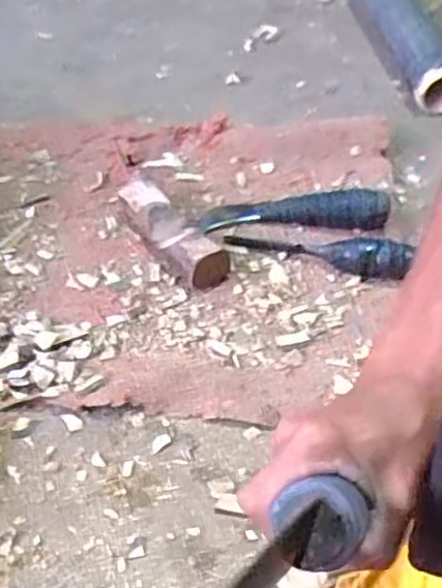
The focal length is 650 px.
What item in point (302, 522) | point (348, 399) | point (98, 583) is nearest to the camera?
point (302, 522)

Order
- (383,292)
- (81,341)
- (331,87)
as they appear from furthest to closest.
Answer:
(331,87)
(383,292)
(81,341)

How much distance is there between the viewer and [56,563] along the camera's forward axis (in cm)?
46.3

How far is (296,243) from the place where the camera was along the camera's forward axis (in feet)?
2.367

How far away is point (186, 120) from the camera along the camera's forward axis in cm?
88.9

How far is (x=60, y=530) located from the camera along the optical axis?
1.581ft

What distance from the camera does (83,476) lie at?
0.518m

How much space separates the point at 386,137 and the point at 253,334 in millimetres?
343

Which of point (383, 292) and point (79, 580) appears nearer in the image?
point (79, 580)

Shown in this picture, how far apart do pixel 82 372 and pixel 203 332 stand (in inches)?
4.85

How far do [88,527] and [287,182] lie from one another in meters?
0.477

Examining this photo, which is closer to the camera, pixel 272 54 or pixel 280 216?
pixel 280 216

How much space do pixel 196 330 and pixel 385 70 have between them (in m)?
0.521

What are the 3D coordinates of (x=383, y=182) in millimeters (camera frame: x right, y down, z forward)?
(185, -124, 809)

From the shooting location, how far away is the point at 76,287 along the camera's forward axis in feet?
2.193

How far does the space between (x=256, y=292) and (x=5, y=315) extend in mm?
251

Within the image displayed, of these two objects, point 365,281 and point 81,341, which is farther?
point 365,281

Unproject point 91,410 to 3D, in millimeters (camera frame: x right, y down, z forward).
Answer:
(-114, 103, 557)

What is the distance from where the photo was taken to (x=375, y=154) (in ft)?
2.729

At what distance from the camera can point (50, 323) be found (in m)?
0.619

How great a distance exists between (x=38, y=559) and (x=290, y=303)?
34.5 centimetres

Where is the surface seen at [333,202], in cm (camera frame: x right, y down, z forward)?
(11.9, -9.5, 74.3)

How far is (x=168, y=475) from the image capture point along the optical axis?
1.718 feet
